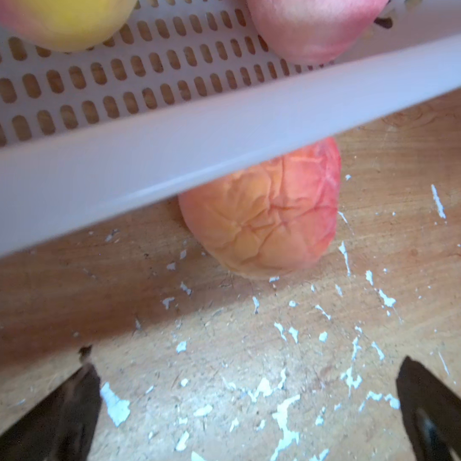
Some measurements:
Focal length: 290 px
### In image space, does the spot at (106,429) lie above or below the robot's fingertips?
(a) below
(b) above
a

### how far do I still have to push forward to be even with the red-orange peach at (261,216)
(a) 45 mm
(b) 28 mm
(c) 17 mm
b

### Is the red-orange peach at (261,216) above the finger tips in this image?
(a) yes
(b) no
a

